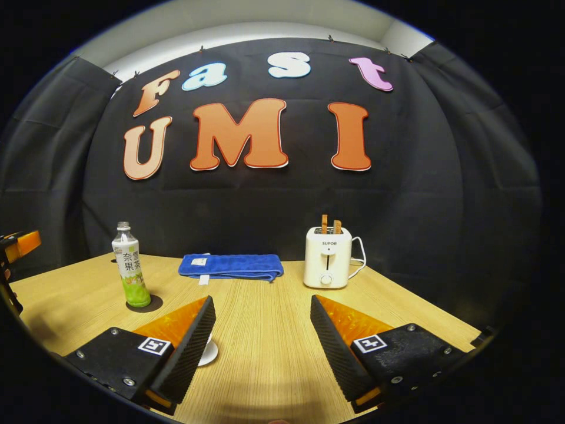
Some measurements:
I'd like the distance from the camera to the folded blue towel at (231, 265). [inches] Round it.

23 in

I'd like the distance from the camera to the toaster at (327, 264). [inches] Round it.

18 in

I'd like the distance from the camera to the table at (265, 353). [inches] Round it.

8 in

I'd like the distance from the camera to the bottle at (130, 274). [inches] Round it.

10 in

